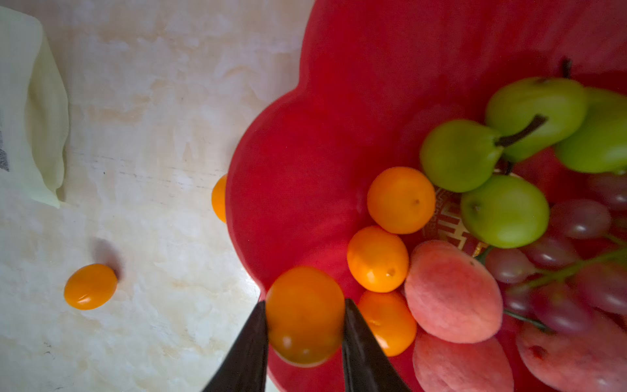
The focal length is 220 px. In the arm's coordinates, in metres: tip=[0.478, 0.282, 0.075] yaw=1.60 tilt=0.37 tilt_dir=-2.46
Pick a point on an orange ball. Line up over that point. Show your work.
Orange ball: pixel (306, 316)
Spot straight below the gripper: (302, 312)
Gap right in the picture ≈ 0.004 m
Gap up in the picture ≈ 0.010 m
Picture right, in the arm's axes = (cos(yaw), sin(yaw)) = (cos(1.60), sin(1.60)) = (-0.029, 1.000)
Picture up, in the arm's axes = (-sin(yaw), cos(yaw)) = (-1.000, -0.029)
Move = gap right × picture right + gap up × picture up = 0.004 × (-0.029, 1.000) + 0.010 × (-1.000, -0.029) = (-0.010, 0.004) m
Target = tip + move = (0.478, 0.282) + (-0.010, 0.004) = (0.468, 0.286) m
Length of the move = √((-0.010)² + 0.004²) = 0.011 m
Lined up before the move (within 0.02 m)? 0.011 < 0.02, so yes
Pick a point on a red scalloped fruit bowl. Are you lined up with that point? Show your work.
Red scalloped fruit bowl: pixel (322, 136)
Spot straight below the gripper: (302, 312)
Gap right in the picture ≈ 0.004 m
Gap up in the picture ≈ 0.070 m
Picture right, in the arm's axes = (cos(yaw), sin(yaw)) = (cos(1.60), sin(1.60)) = (-0.029, 1.000)
Picture up, in the arm's axes = (-sin(yaw), cos(yaw)) = (-1.000, -0.029)
Move = gap right × picture right + gap up × picture up = 0.004 × (-0.029, 1.000) + 0.070 × (-1.000, -0.029) = (-0.070, 0.002) m
Target = tip + move = (0.478, 0.282) + (-0.070, 0.002) = (0.408, 0.284) m
Length of the move = √((-0.070)² + 0.002²) = 0.070 m
Lined up (within 0.02 m)? 0.070 ≥ 0.02, so no
